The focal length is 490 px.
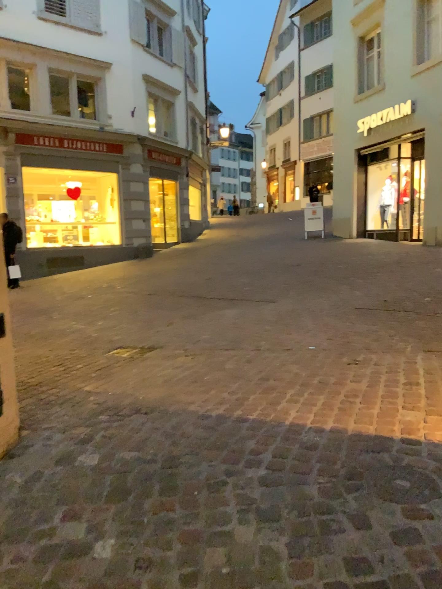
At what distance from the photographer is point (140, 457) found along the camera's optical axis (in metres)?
2.42

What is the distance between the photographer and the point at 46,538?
185 centimetres

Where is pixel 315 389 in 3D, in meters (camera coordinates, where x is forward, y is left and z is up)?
(3.24, -0.63, -0.67)

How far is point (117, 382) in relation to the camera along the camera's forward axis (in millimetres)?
3740

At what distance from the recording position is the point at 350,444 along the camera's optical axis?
2.41 meters

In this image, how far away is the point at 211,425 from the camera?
2.77 metres

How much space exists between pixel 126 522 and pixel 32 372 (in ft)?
8.34

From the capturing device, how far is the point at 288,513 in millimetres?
1905

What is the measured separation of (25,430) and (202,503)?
4.43 ft

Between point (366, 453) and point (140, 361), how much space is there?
246 cm

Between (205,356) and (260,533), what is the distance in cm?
256

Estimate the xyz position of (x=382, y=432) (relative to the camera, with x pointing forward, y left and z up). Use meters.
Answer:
(2.51, -0.83, -0.74)

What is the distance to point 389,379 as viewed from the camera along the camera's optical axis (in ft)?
10.8

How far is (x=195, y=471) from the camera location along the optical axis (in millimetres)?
2256

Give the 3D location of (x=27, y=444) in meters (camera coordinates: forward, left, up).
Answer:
(2.66, 1.05, -0.85)

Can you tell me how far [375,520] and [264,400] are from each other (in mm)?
1293

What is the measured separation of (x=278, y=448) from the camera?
7.92ft
